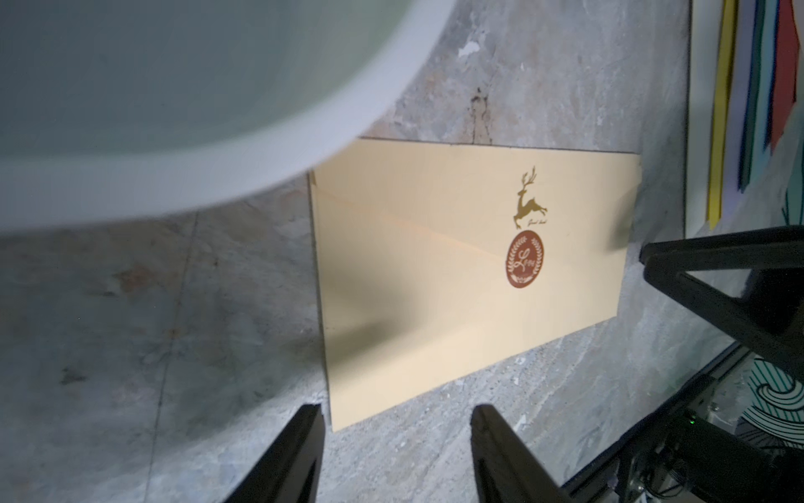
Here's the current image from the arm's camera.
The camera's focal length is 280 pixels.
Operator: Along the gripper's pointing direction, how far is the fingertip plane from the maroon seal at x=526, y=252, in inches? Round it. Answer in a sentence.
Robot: Along the gripper's pointing direction, the maroon seal at x=526, y=252 lies ahead of the fingertips by 3 inches.
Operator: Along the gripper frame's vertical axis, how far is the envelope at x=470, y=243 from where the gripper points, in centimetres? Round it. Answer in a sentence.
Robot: The up/down offset of the envelope at x=470, y=243 from the tool axis, in the end effector's frame, is 3 centimetres up.
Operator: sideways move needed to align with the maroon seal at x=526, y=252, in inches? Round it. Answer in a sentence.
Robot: Centering the tool tip on the maroon seal at x=526, y=252 calls for a sideways translation of 3 inches to the right.
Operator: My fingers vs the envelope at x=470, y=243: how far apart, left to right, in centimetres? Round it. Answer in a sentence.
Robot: Seen from the wrist camera, the envelope at x=470, y=243 is offset from the fingertips by 4 centimetres to the right.
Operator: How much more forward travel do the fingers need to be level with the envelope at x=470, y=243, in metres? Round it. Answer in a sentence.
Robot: The remaining forward travel before the fingers are even with the envelope at x=470, y=243 is 0.06 metres.
